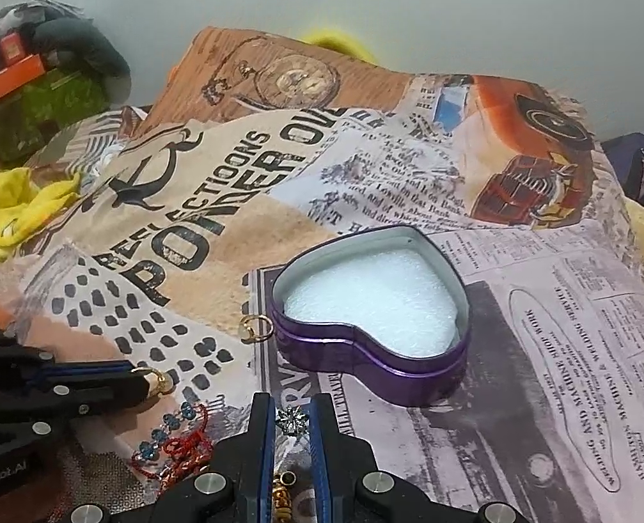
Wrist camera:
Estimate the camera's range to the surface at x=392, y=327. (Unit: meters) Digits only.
0.188
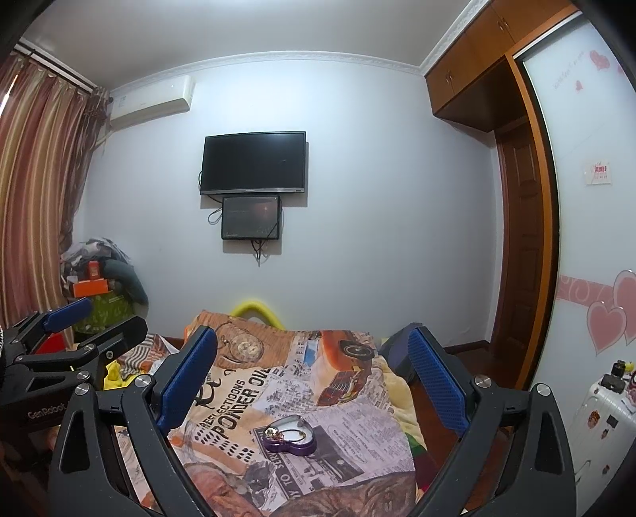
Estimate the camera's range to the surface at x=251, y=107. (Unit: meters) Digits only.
1.531
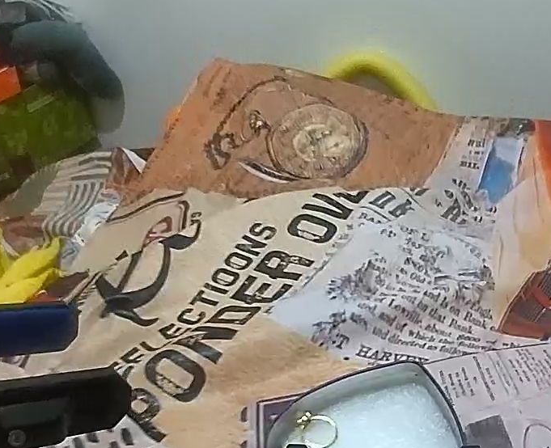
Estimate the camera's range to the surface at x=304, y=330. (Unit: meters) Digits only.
0.318
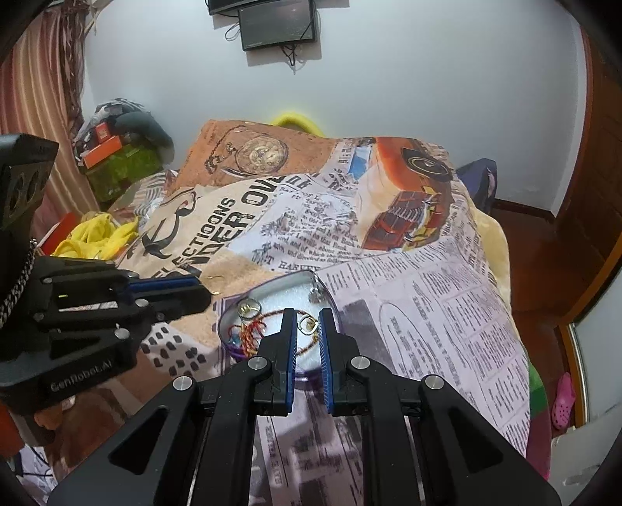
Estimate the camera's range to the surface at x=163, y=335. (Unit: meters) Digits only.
0.204
